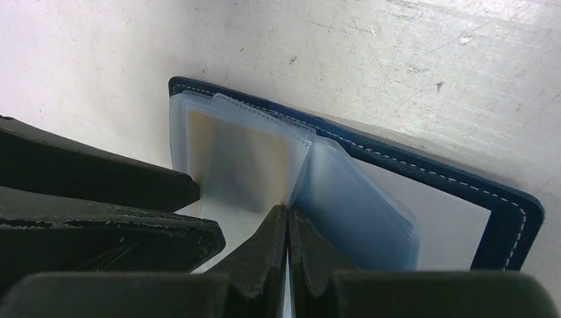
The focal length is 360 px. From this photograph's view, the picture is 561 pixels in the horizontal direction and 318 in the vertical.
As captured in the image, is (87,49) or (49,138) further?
(87,49)

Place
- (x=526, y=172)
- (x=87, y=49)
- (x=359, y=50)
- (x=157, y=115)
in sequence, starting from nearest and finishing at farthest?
1. (x=526, y=172)
2. (x=359, y=50)
3. (x=157, y=115)
4. (x=87, y=49)

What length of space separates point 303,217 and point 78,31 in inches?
8.02

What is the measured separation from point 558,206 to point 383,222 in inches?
1.99

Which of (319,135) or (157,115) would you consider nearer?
(319,135)

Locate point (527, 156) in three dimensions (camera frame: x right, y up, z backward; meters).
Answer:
(0.067, 0.001, -0.094)

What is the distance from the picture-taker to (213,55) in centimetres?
16.2

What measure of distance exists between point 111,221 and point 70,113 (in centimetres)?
20.9

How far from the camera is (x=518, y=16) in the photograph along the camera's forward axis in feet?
0.287

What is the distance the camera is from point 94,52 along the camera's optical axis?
22.8 centimetres

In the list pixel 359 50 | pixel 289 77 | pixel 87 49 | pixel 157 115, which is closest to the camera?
pixel 359 50

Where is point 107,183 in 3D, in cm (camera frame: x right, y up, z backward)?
(-7.2, -1.0, -15.0)

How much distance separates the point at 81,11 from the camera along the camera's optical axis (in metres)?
0.225

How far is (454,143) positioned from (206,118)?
10.4cm

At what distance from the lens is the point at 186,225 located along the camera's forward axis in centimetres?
12.6

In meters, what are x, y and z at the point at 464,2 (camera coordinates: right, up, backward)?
(0.050, 0.042, -0.095)

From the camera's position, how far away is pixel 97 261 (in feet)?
0.361

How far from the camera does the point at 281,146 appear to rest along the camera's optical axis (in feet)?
0.465

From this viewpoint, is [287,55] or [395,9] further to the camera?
[287,55]

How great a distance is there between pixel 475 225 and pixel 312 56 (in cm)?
7.8

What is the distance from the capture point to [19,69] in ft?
1.055

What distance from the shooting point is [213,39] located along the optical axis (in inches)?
6.25

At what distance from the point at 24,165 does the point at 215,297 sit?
13.6cm
